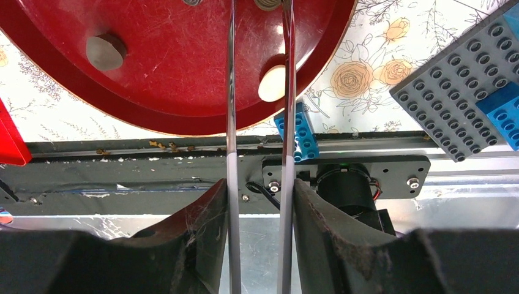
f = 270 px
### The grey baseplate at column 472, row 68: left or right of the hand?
right

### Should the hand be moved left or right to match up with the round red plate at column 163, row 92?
left

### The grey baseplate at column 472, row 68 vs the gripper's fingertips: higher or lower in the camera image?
higher

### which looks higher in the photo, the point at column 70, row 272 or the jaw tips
the jaw tips

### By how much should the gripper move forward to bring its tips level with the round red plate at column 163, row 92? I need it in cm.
approx. 14.5 cm

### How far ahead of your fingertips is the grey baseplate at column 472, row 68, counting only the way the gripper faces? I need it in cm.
approx. 12.3 cm

